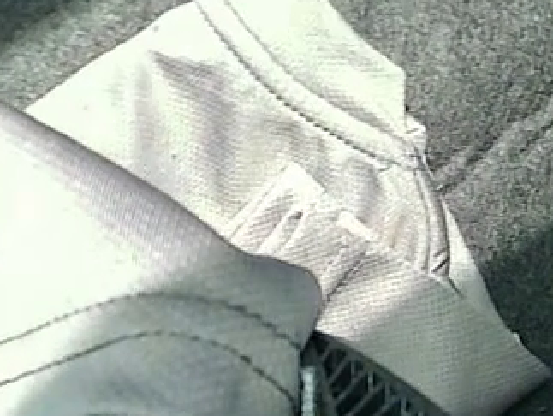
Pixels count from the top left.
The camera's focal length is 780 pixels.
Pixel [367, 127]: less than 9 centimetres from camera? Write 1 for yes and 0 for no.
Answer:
0
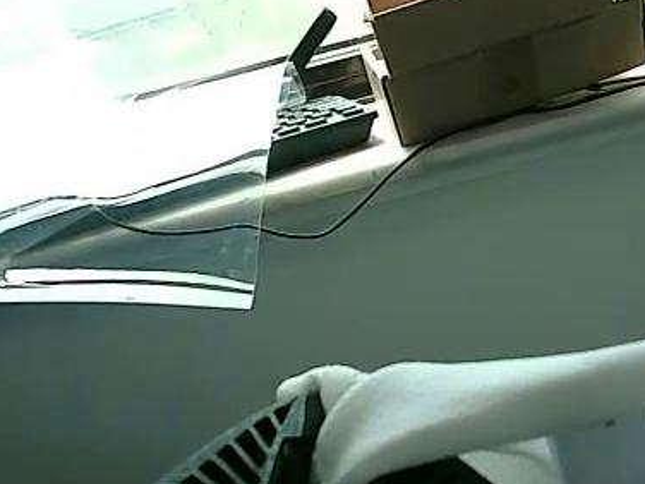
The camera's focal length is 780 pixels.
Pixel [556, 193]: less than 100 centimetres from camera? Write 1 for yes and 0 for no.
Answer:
1
